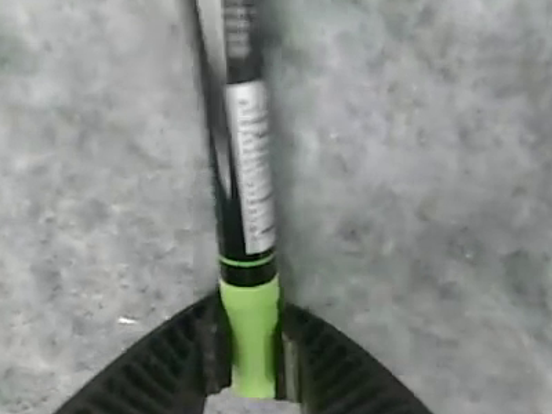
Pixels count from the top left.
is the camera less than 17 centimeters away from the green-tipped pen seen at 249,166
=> Yes.
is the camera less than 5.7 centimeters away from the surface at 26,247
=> No.
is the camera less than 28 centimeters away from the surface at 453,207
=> Yes.
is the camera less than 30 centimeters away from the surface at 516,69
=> Yes.
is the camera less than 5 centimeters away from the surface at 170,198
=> No.
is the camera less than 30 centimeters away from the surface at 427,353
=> Yes.
